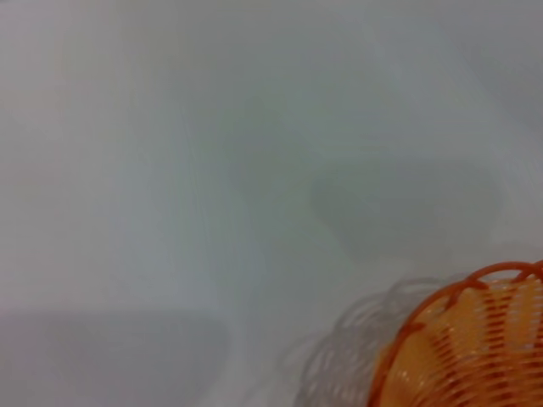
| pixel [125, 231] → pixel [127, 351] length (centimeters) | 5.6 |
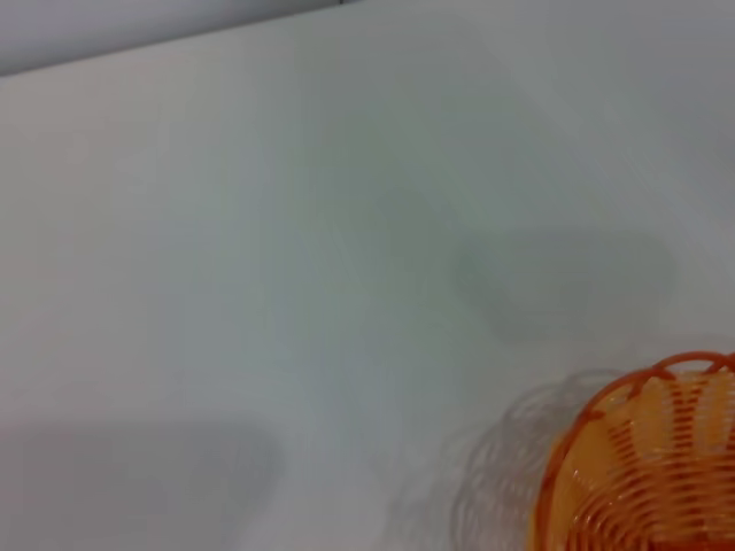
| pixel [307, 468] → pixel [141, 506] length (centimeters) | 6.5 |
